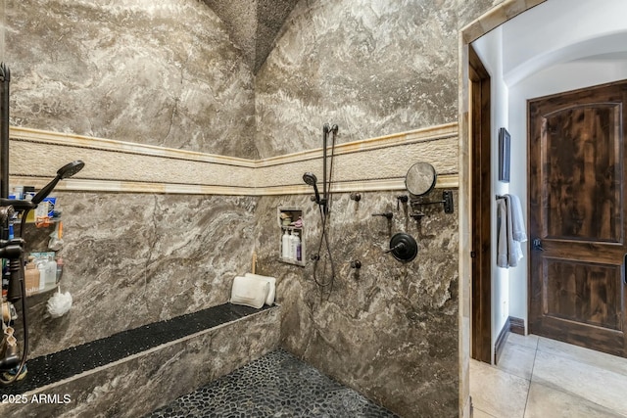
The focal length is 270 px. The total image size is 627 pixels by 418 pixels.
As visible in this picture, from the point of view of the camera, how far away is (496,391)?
1.97m

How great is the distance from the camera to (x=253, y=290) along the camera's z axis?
2221mm

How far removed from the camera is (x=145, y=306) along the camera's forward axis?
188 centimetres

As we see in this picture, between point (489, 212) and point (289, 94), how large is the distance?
1.90 metres

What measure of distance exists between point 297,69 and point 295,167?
0.77 m

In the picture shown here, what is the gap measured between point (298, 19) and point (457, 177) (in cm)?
174

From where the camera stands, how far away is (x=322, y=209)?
6.42ft

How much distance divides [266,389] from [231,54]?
2.57 meters

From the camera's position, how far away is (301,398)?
1675mm

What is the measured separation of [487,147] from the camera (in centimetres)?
225

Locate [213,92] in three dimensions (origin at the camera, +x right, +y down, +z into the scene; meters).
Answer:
(-0.81, -0.94, 2.21)

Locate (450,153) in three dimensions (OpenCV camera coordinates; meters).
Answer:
(0.69, -0.28, 1.38)

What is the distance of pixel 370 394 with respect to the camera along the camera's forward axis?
5.49ft

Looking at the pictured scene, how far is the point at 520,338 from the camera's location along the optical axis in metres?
2.81

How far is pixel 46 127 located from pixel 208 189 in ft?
3.21

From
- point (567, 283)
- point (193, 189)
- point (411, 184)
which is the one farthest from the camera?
point (567, 283)

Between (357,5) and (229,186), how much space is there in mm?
1609

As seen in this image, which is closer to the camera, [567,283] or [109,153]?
[109,153]

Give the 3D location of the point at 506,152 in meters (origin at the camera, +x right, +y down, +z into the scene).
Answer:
(1.88, -0.56, 2.67)

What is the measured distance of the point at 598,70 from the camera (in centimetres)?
252

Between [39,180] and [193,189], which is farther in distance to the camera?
[193,189]

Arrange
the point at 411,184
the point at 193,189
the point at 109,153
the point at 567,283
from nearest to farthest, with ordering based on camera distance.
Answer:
the point at 411,184, the point at 109,153, the point at 193,189, the point at 567,283

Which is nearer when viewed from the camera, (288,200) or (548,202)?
(288,200)
